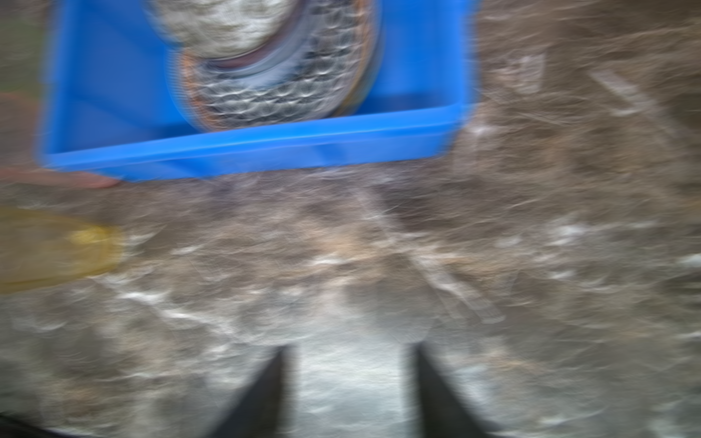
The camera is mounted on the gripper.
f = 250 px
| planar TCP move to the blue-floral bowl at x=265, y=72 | 6.4 cm to the left, 9.6 cm up |
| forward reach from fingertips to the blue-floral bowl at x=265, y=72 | 16.1 cm |
